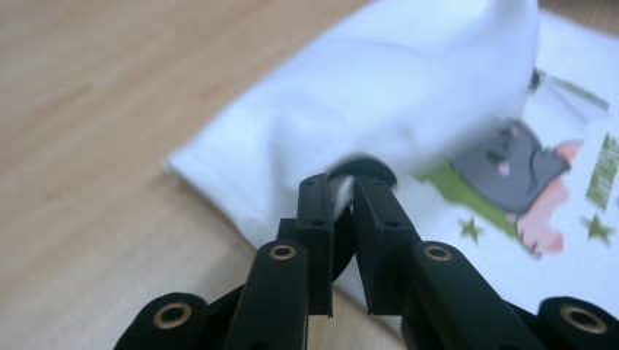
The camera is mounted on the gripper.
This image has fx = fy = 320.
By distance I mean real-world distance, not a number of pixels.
How far do you reckon the point at 203,244 is from the point at 554,148? Use a full sentence. Answer: The distance of the point at 203,244 from the point at 554,148 is about 20.7 cm.
How far back from the point at 203,244 is the point at 540,201 along the optical axis? Answer in a sentence. Answer: The depth of the point at 540,201 minus the depth of the point at 203,244 comes out to 2.9 cm.
Would you say the point at 317,88 sits under 7 cm away from the camera? Answer: nope
Give me the depth of the point at 342,324. Use a full sentence. Answer: Seen from the camera, the point at 342,324 lies at a depth of 12.7 cm.
From this vantage point, how far off is the point at 279,152? Use a full sentence. Answer: The picture puts the point at 279,152 at a depth of 13.1 cm.
How far is it from the point at 279,152 over to the point at 317,88? Use a full sentence. Answer: The vector from the point at 279,152 to the point at 317,88 has a length of 4.7 cm.
camera distance: the point at 554,148 less than the point at 478,258? Answer: nope
